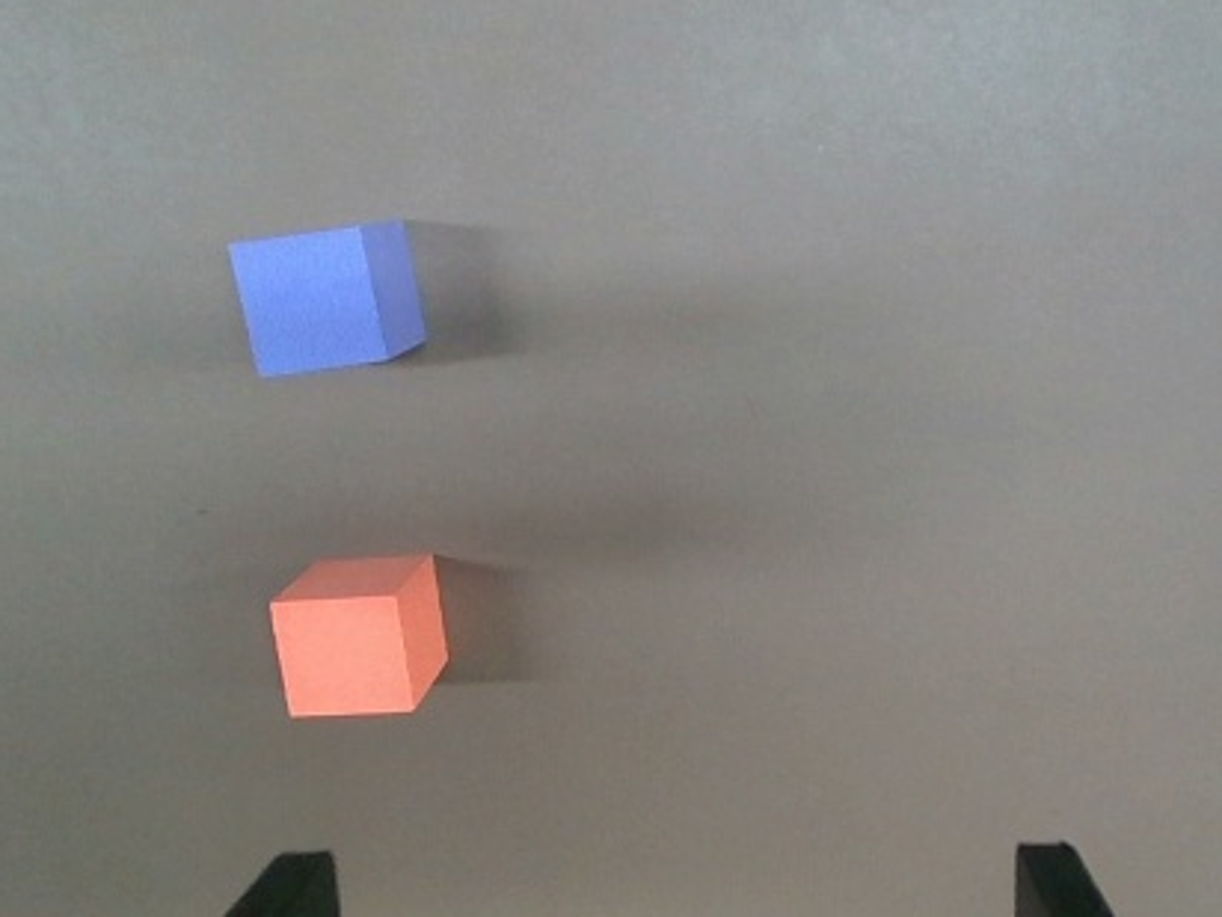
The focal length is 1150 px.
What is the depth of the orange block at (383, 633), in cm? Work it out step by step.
Real size: about 7.9 cm
Edges: (277, 644), (442, 628)
Size in pixels = sqrt((442 - 277)^2 + (644 - 628)^2) = 166 px
Depth = focal length * real size / size in pixels = 1150 * 7.9 / 166 = 54.7 cm
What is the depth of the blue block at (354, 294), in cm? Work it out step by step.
Real size: about 7.9 cm
Edges: (244, 311), (417, 286)
Size in pixels = sqrt((417 - 244)^2 + (311 - 286)^2) = 175 px
Depth = focal length * real size / size in pixels = 1150 * 7.9 / 175 = 51.9 cm
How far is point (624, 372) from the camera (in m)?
0.575
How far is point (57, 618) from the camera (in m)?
0.619
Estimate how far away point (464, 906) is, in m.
0.657
